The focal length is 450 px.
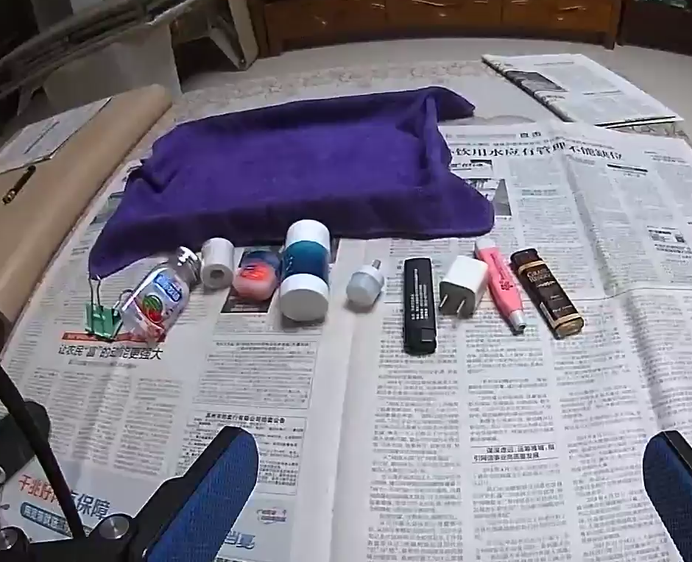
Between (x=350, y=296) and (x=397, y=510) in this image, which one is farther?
(x=350, y=296)

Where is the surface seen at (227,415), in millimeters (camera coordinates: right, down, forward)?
(-83, 88, 291)

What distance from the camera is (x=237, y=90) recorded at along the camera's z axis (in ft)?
2.35

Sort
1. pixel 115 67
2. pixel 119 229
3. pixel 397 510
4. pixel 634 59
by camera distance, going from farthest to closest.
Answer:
pixel 634 59, pixel 115 67, pixel 119 229, pixel 397 510

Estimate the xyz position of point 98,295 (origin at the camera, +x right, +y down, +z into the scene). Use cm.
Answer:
(-25.0, 1.1, 40.6)

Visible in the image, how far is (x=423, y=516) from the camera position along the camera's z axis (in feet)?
0.73

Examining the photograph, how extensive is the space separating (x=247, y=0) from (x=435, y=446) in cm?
234.7

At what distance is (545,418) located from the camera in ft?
0.81

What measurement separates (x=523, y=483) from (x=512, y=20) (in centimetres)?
224.5

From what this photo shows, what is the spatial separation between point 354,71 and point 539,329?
21.78 inches

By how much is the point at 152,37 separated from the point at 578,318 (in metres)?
1.78

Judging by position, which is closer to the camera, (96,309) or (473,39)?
(96,309)

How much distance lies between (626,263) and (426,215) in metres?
0.17

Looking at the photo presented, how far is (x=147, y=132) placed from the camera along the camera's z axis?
0.67m

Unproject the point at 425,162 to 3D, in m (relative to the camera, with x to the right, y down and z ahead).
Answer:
(0.073, -0.114, 0.424)

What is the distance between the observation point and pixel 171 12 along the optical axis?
1.31m

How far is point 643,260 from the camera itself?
1.005ft

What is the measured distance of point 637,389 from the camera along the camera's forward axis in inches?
9.47

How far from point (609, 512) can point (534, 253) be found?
0.666ft

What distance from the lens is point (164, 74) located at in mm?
1643

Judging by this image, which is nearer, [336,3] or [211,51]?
[336,3]

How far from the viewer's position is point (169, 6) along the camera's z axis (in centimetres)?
133.4

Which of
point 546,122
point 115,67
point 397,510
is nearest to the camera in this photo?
point 397,510
